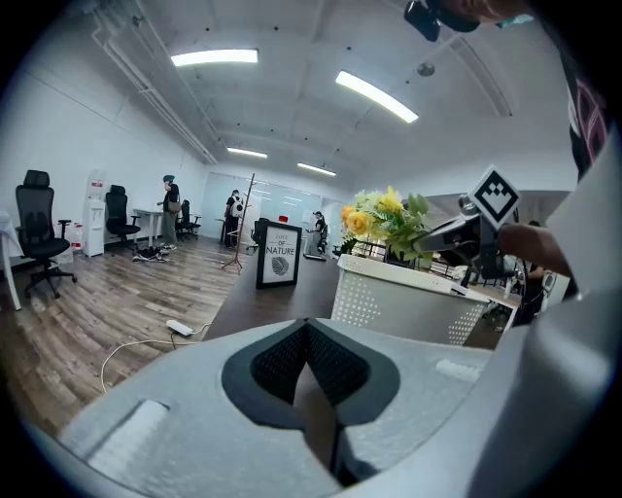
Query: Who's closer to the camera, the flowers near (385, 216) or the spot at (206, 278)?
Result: flowers near (385, 216)
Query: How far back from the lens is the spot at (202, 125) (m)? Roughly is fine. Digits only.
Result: 2.9
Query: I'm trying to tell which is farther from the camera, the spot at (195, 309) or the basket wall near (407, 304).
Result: spot at (195, 309)
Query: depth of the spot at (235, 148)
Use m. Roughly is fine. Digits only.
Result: 3.6
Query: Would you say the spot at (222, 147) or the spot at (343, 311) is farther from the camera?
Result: spot at (222, 147)
